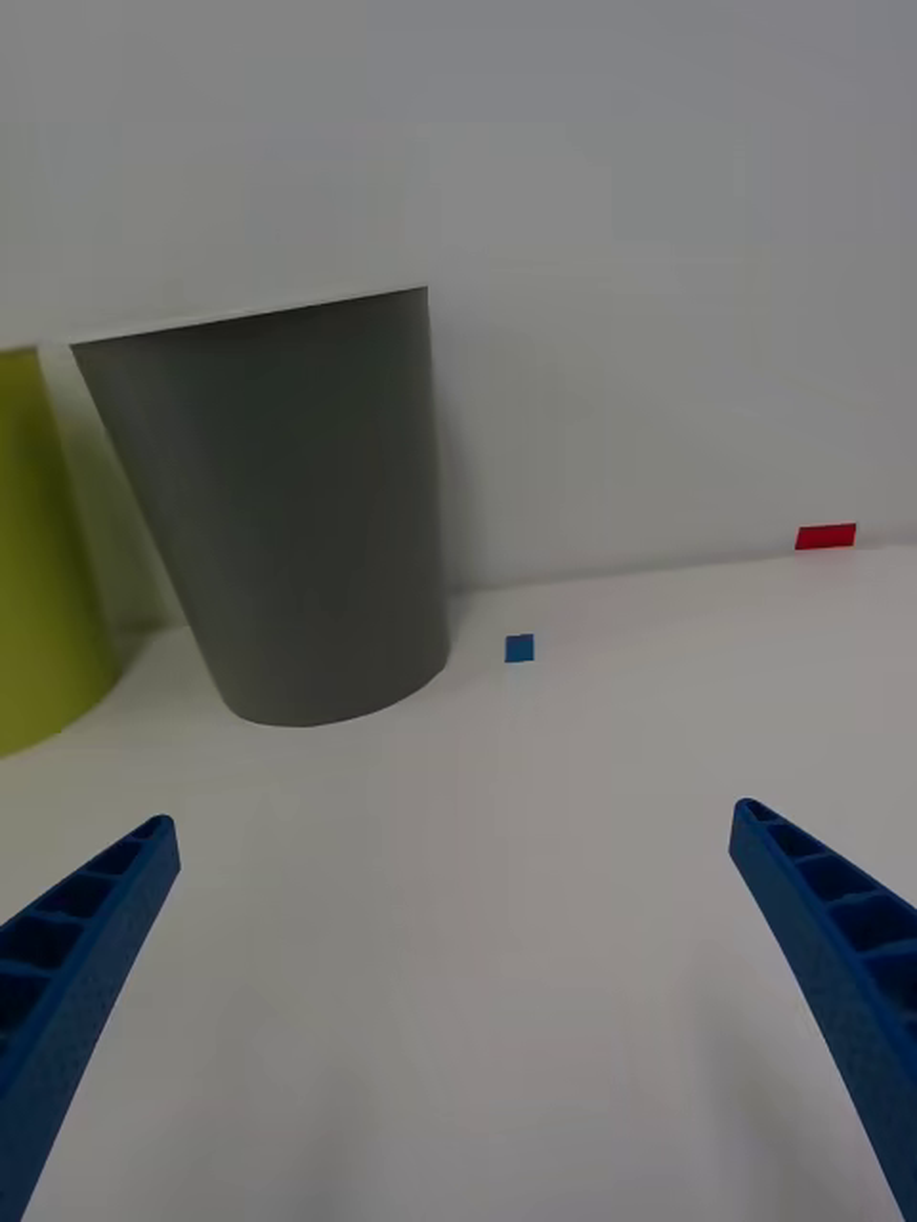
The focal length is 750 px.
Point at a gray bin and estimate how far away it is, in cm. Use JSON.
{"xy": [297, 526], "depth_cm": 38.9}
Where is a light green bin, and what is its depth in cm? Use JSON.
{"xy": [41, 573], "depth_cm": 45.6}
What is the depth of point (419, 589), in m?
0.448
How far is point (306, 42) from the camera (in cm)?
44.8
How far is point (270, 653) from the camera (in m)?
0.425
